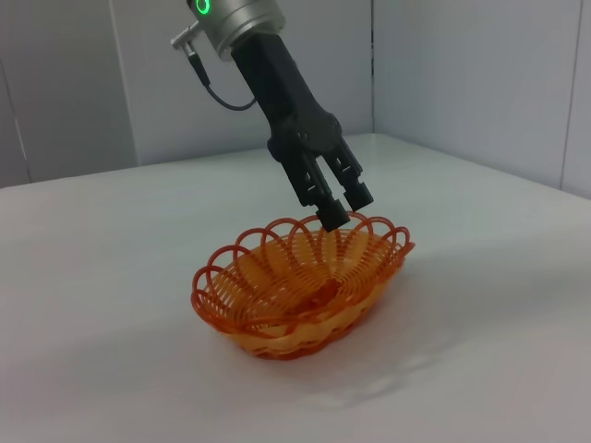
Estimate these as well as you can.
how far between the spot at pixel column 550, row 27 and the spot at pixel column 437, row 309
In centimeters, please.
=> 38.5 cm
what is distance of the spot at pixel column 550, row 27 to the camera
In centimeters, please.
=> 60.2 cm
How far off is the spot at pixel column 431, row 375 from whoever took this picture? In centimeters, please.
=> 31.8 cm
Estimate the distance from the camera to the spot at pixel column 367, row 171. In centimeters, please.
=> 73.1 cm
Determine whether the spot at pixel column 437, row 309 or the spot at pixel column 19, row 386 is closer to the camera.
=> the spot at pixel column 19, row 386
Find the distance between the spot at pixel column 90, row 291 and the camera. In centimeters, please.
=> 44.4 cm
